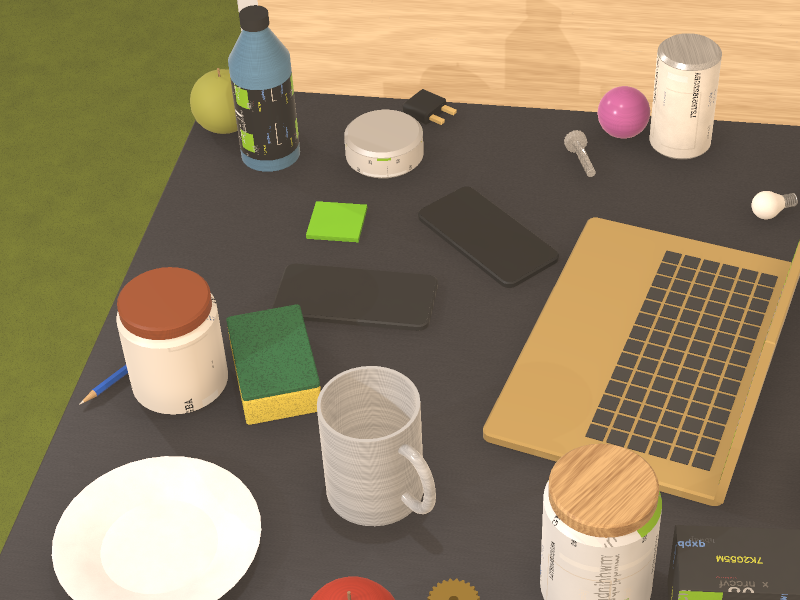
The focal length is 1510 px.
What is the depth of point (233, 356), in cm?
139.4
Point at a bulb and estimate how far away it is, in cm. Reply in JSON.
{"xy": [772, 203], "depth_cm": 152.3}
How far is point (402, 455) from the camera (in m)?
1.226
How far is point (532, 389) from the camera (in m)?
1.365
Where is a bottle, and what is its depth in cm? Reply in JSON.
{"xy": [263, 94], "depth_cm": 156.5}
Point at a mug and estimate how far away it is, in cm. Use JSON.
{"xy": [378, 464], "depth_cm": 122.0}
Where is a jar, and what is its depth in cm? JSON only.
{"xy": [172, 340], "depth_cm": 131.2}
